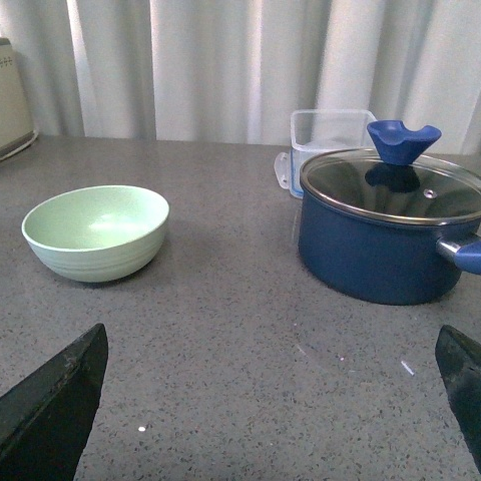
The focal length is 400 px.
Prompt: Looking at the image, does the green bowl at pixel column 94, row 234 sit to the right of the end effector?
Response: no

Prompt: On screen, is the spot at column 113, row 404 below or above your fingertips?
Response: In the image, the spot at column 113, row 404 is below the fingertips.

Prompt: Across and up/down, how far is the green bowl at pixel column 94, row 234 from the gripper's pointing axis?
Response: You'd move 0.160 metres left and 0.140 metres down.

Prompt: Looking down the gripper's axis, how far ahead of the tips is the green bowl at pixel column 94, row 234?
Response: Estimated 0.308 metres.

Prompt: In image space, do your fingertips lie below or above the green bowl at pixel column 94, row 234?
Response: The fingertips appear below the green bowl at pixel column 94, row 234 in the image.

